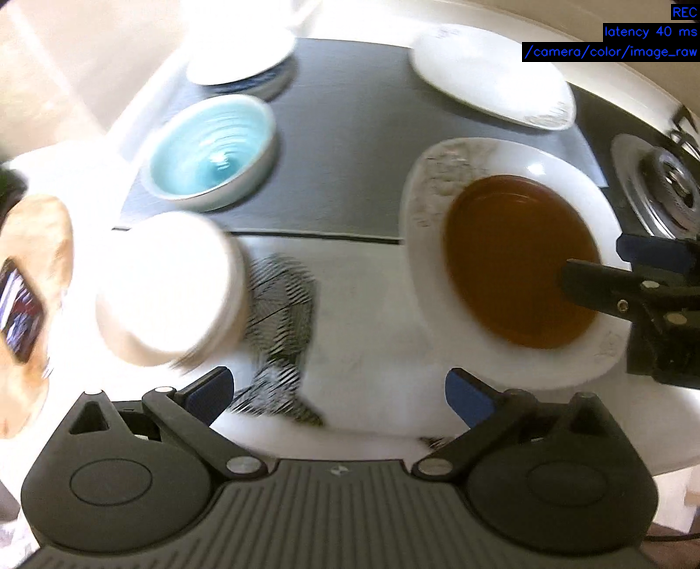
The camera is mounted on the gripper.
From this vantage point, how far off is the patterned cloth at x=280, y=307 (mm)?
Around 227mm.
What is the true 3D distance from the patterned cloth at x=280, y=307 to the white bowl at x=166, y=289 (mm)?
I get 96mm.
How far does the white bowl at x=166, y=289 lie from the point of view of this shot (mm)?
It's about 228mm away.
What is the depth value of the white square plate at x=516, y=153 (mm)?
Around 247mm.
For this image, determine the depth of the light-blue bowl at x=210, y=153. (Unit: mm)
Roughly 271mm.
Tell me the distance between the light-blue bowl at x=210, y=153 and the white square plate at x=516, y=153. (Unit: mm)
Straight line: 288mm.
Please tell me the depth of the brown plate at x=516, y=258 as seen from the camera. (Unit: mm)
It's about 227mm away.
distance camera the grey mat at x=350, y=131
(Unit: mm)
It's roughly 273mm from the lens.
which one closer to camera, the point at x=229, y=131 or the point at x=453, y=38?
That would be the point at x=229, y=131.
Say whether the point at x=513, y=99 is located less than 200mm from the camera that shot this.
no
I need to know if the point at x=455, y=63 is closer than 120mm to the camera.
no
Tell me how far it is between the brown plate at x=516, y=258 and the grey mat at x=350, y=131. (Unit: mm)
approx 184mm
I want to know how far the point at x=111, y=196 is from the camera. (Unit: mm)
The camera is 276mm from the point at x=111, y=196.
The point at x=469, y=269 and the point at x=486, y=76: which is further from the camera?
The point at x=486, y=76 is the farther one.
